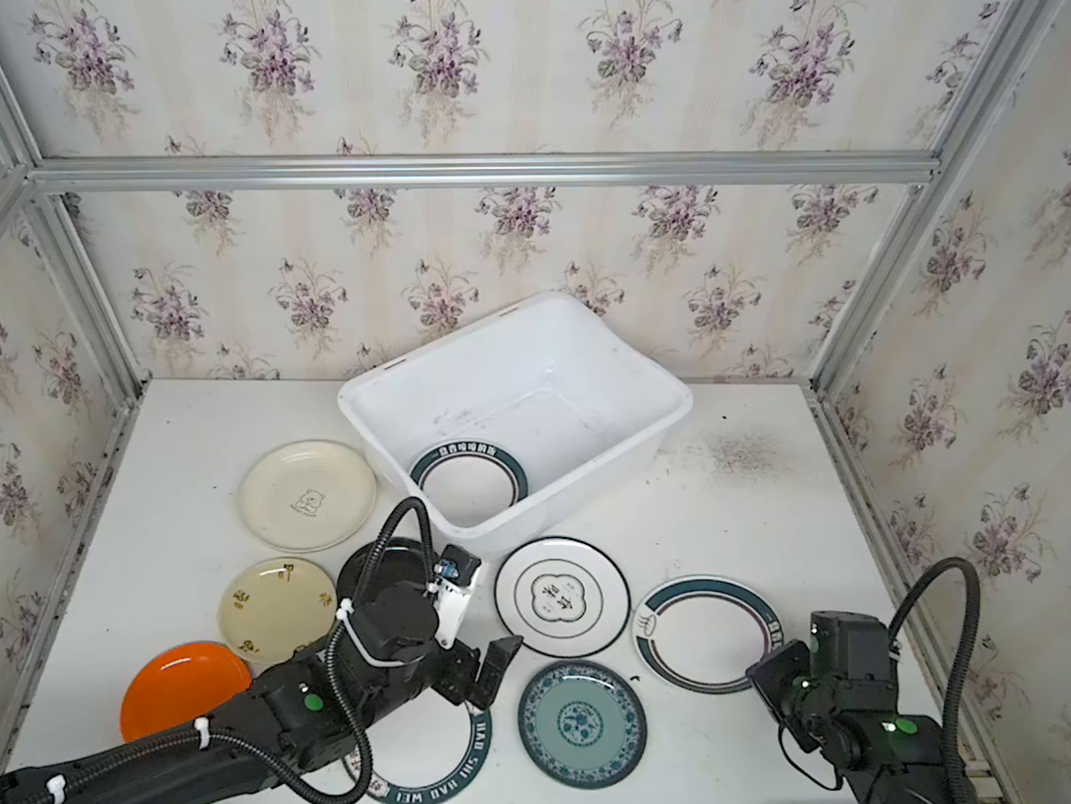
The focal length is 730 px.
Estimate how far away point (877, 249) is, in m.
1.104
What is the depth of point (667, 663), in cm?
90.2
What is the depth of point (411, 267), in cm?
115.1
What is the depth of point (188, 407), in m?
1.214
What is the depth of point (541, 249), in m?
1.124
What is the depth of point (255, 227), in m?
1.102
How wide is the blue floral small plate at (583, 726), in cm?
14.2
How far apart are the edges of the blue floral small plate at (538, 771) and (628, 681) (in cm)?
15.3
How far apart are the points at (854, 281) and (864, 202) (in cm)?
14.3
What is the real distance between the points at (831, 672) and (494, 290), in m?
0.742
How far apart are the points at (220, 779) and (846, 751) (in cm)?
48.9
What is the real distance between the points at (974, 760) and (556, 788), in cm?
50.7
